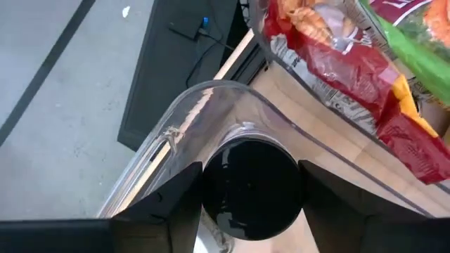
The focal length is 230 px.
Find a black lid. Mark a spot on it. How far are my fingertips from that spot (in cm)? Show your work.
Where the fingertips would meet: pixel (248, 168), depth ≈ 11.0 cm
Black lid: pixel (249, 190), depth ≈ 9.3 cm
Ahead = object depth - fingertip depth = 9.3 - 11.0 = -1.7 cm
Right of the fingertips ≈ -0.1 cm
Down from the fingertips ≈ 0.6 cm
Straight-line distance = sqrt(ahead^2 + right^2 + down^2) = sqrt((-1.7)^2 + (-0.1)^2 + 0.6^2) = 1.8 cm
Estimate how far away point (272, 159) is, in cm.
9.2
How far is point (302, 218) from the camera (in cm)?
19.8
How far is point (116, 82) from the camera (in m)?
1.008
